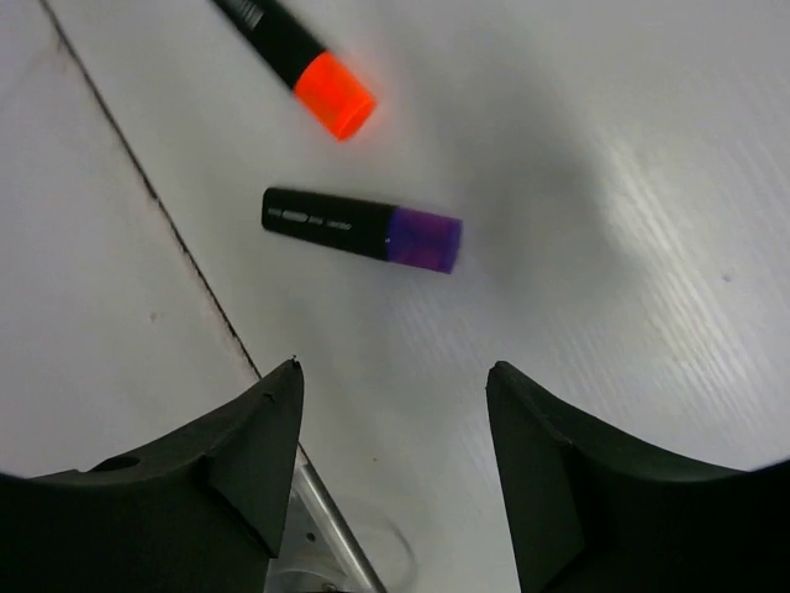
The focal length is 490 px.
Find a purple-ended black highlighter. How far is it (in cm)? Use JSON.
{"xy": [379, 231], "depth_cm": 23.0}
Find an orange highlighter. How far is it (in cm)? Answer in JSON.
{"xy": [327, 89], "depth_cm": 22.3}
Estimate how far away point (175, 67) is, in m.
0.261
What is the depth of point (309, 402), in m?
0.280
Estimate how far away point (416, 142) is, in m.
0.230
